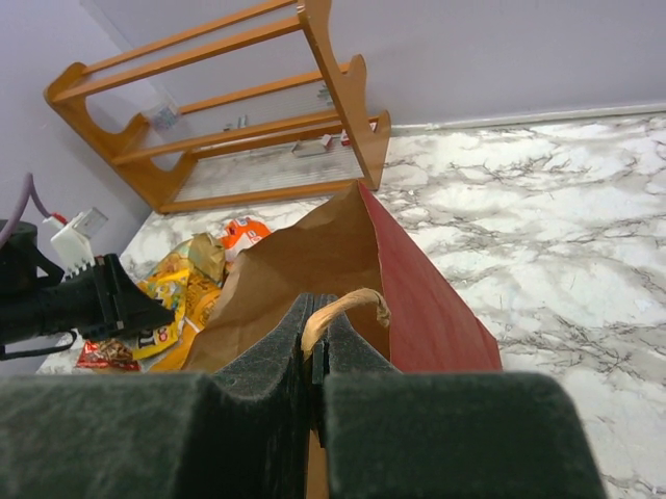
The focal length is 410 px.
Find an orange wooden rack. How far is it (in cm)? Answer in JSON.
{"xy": [158, 186], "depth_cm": 86.3}
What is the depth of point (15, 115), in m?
0.701
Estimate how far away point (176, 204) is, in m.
0.851
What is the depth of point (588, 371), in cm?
41.1
